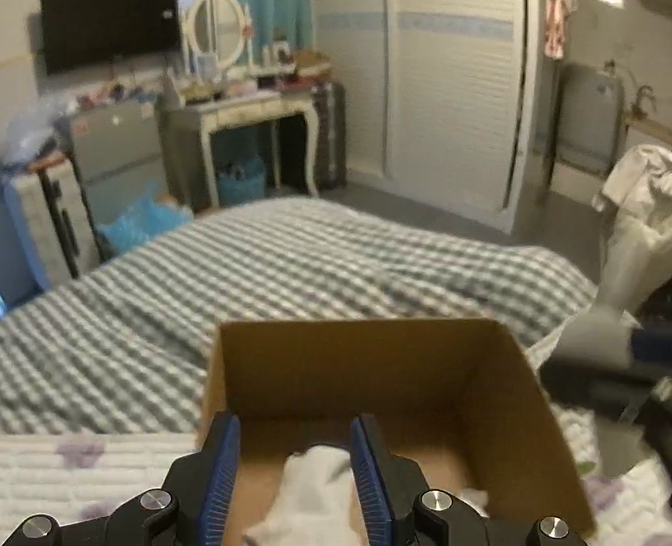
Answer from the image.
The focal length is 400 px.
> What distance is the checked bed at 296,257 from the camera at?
0.499 m
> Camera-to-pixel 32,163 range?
1.171 m
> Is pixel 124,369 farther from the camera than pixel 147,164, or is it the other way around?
pixel 147,164
